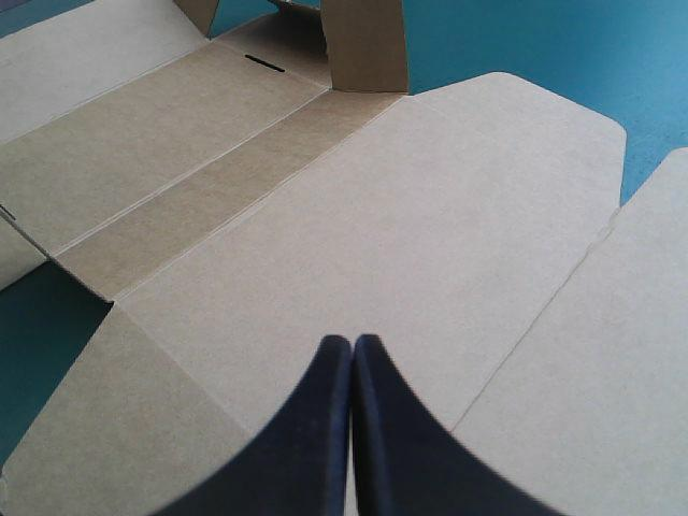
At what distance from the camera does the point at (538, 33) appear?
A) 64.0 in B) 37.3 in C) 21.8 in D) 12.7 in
C

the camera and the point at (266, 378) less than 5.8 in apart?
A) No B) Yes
A

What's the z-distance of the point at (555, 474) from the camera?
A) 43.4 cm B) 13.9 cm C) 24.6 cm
C

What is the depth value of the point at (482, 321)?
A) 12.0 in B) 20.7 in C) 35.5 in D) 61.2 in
A

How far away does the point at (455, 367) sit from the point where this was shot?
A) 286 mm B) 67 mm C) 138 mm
A

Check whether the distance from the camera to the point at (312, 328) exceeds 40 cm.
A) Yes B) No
B

